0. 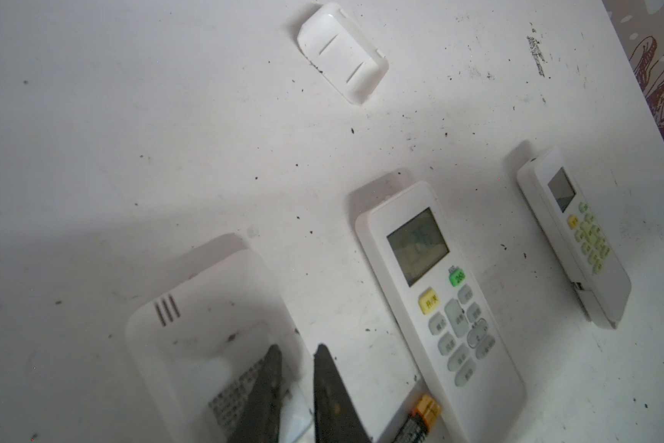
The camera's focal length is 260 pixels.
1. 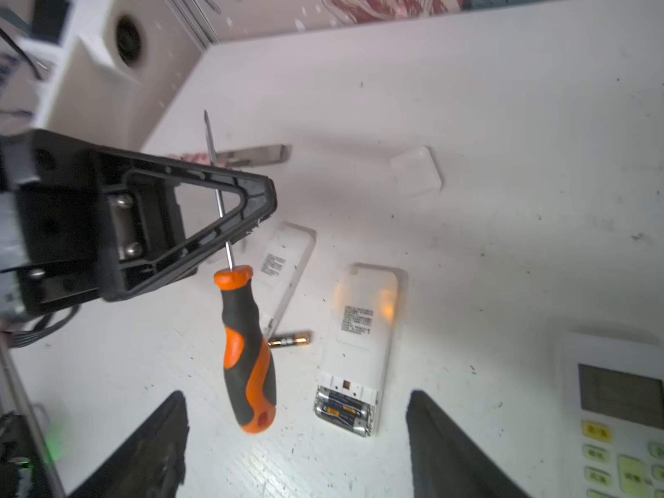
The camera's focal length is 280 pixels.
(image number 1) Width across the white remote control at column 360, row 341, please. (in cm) about 5.2 cm
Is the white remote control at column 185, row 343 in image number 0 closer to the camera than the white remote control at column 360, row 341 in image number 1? yes
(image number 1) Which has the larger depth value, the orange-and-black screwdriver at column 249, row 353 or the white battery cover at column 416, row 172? the white battery cover
